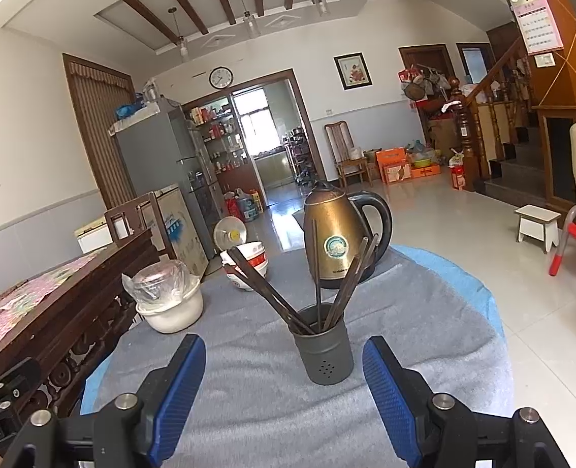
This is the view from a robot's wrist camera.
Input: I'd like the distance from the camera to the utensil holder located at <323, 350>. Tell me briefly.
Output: Looks like 1.3 feet.
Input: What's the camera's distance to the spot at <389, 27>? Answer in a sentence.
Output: The spot at <389, 27> sits about 13.6 feet away.
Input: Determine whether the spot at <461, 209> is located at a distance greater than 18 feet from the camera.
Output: No.
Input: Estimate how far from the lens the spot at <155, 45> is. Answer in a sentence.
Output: The camera is 10.8 feet from the spot at <155, 45>.
